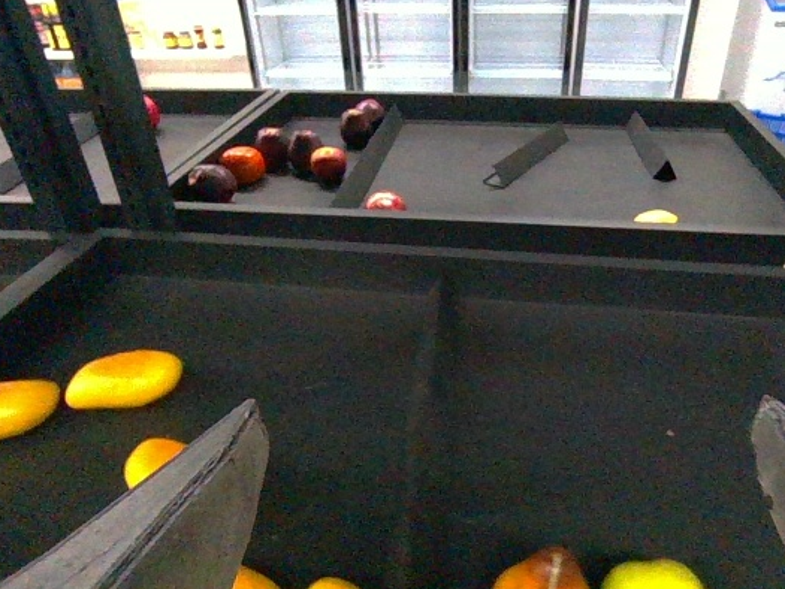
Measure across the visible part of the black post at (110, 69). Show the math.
Actual size: about 6.6 cm
Opposite edges: (83, 77), (133, 63)
Size in the image = sqrt((133 - 83)^2 + (77 - 63)^2) = 52 px
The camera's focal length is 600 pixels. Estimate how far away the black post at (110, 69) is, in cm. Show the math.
Depth = focal length * actual size / size in the image = 600 * 6.6 / 52 = 76.2 cm
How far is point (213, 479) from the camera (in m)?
0.080
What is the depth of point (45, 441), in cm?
62.3
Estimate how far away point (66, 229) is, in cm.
90.7
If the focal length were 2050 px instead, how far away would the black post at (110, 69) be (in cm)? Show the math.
Depth = focal length * actual size / size in the image = 2050 * 6.6 / 52 = 260.2 cm
